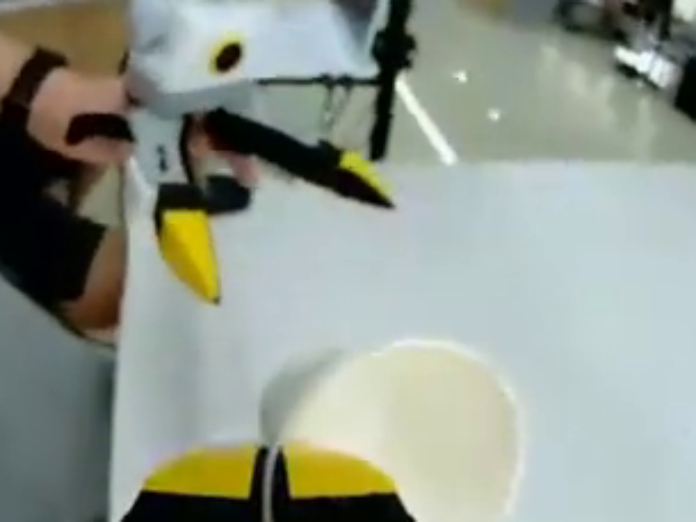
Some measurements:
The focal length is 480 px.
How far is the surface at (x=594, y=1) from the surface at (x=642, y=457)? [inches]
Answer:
About 222.8 in.
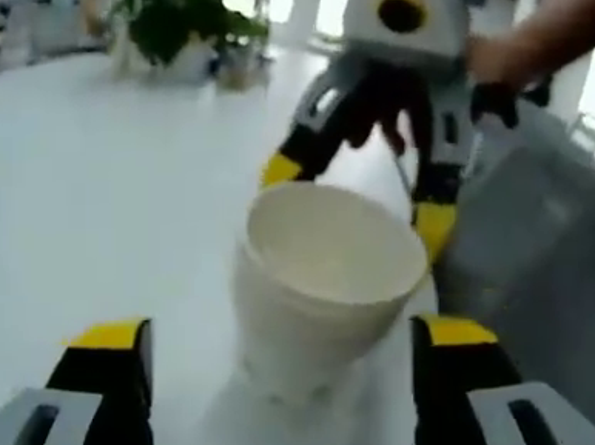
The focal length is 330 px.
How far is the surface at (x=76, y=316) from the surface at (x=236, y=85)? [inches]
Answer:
About 26.5 in.
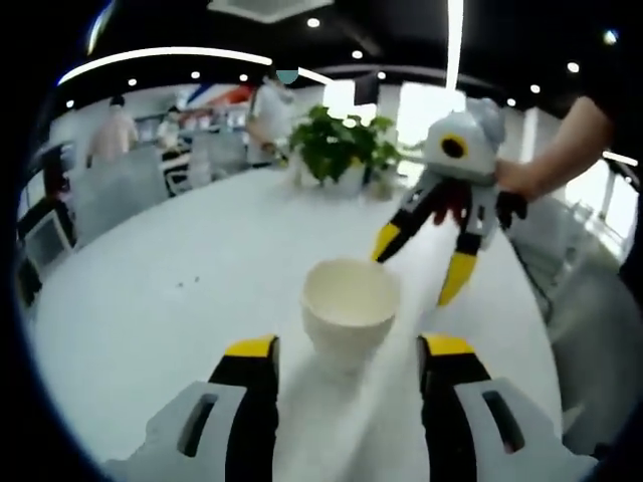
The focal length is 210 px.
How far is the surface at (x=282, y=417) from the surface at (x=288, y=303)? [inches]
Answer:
About 6.2 in.
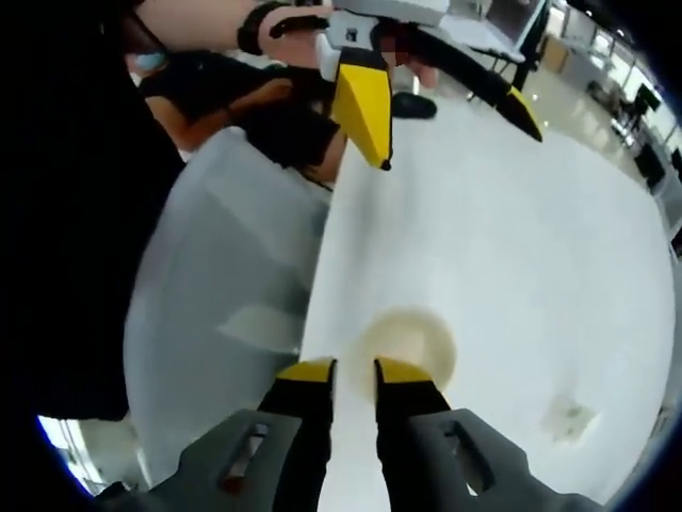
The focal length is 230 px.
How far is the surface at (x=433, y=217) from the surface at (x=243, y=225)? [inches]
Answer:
About 9.0 in.
